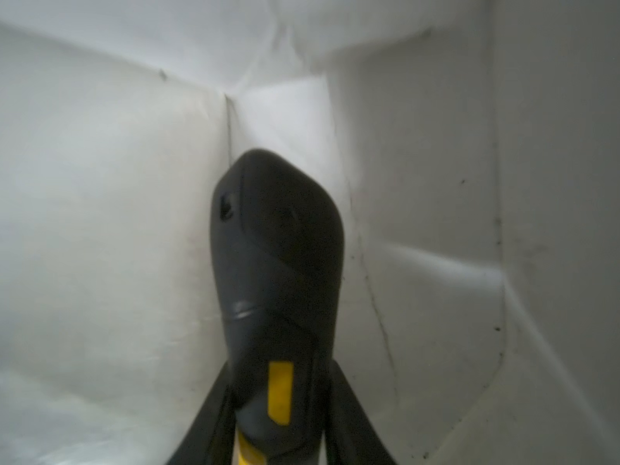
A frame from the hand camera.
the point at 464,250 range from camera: 150 millimeters
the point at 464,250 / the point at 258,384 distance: 129 millimeters
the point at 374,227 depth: 160 millimeters
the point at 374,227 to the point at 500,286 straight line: 70 millimeters
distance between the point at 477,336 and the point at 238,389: 142 millimeters
